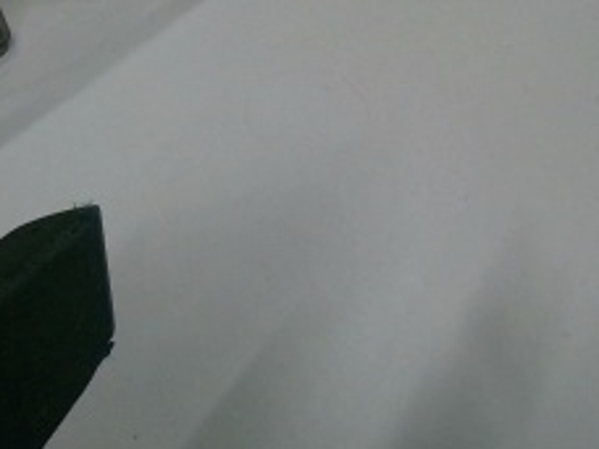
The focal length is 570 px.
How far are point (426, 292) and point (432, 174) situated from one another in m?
0.040

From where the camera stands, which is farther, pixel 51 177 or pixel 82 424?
pixel 51 177

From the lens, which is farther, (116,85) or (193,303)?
(116,85)

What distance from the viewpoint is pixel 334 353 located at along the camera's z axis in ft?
0.448

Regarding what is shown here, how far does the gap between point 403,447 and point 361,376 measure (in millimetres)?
18

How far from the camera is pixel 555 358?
0.138 m

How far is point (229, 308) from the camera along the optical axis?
14.2 centimetres

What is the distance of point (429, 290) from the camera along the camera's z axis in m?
0.147

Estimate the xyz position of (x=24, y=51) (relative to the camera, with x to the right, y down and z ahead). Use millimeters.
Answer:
(-90, -57, 189)

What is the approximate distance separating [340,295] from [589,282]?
0.223ft

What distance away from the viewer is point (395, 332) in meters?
0.140

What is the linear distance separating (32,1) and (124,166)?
8.6cm

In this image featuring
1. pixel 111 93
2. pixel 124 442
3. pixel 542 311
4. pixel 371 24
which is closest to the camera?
pixel 124 442

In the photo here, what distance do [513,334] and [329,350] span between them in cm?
4.6

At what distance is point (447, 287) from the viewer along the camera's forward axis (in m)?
0.147

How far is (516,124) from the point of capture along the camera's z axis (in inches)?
7.14

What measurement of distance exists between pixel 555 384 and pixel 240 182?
9.7 centimetres

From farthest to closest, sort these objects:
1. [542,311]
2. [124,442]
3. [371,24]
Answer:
[371,24]
[542,311]
[124,442]

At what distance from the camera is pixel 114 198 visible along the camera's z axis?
6.25 inches

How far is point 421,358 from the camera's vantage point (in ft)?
0.448

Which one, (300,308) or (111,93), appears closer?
(300,308)

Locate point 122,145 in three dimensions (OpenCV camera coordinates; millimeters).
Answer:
(-51, -23, 169)

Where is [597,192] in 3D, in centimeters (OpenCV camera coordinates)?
(9.1, -0.9, 16.7)
